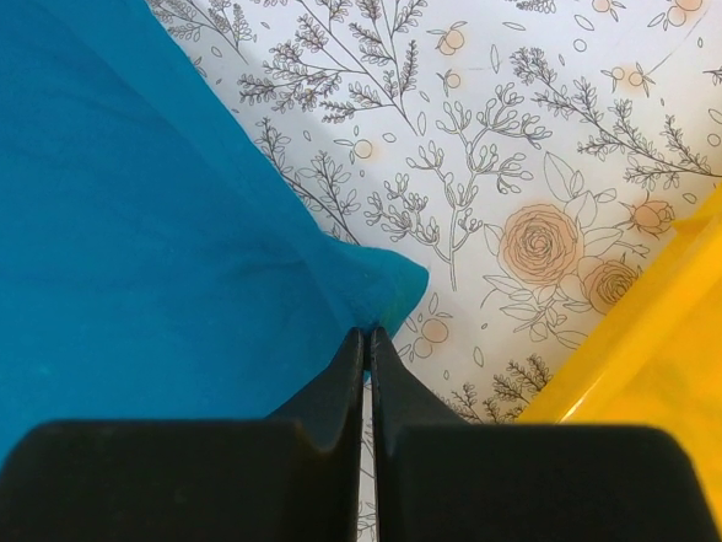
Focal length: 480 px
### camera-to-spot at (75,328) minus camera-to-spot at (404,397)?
Roughly 14.4 centimeters farther from the camera.

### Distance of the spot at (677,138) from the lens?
Looks like 22.8 centimeters.

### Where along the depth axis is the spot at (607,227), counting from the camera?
About 22.8 centimeters.

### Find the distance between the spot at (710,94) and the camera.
22.8 centimeters from the camera.

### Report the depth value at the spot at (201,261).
The spot at (201,261) sits about 23.0 centimeters away.

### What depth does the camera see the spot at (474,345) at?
Depth: 22.9 centimeters.

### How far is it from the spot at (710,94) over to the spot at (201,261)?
Approximately 25.7 centimeters.

